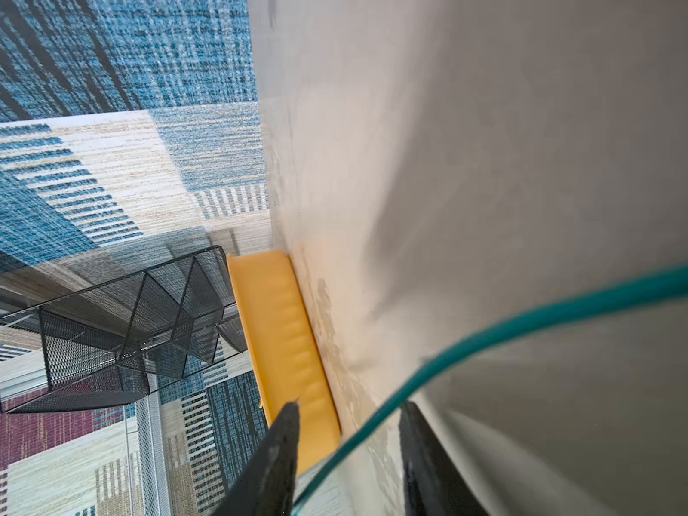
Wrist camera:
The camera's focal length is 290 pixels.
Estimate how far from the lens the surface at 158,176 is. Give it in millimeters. 367
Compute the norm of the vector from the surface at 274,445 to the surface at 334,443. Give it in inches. 10.4
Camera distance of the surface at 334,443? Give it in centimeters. 30.1
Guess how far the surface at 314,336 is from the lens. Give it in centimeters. 32.1
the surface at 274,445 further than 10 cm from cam no
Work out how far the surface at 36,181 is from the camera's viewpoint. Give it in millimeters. 318
